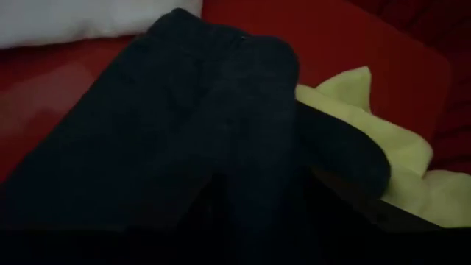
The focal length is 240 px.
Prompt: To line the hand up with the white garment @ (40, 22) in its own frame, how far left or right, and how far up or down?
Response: left 165 millimeters, up 72 millimeters

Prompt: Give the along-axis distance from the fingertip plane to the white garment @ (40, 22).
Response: 109 millimeters

